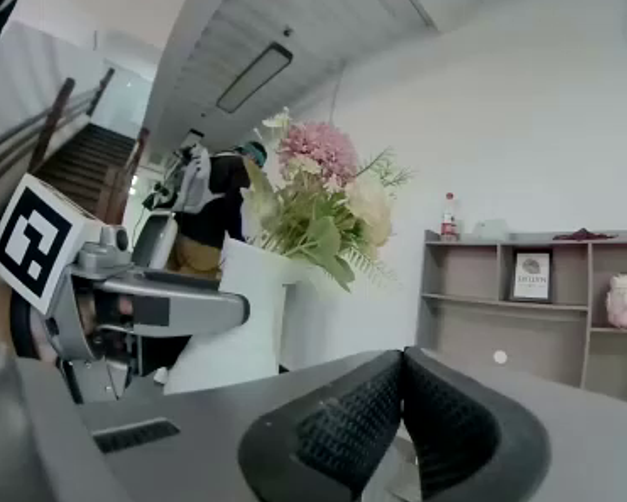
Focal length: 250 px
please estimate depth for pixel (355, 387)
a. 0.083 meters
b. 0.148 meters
a
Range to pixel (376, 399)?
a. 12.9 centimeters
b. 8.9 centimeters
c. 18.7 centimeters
b
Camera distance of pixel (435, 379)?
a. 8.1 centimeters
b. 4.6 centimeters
a
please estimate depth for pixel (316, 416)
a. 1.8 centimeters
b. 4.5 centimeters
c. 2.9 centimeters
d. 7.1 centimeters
d
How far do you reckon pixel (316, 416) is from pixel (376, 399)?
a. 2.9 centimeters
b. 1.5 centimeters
a
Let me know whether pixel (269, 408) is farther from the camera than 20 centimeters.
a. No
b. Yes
a
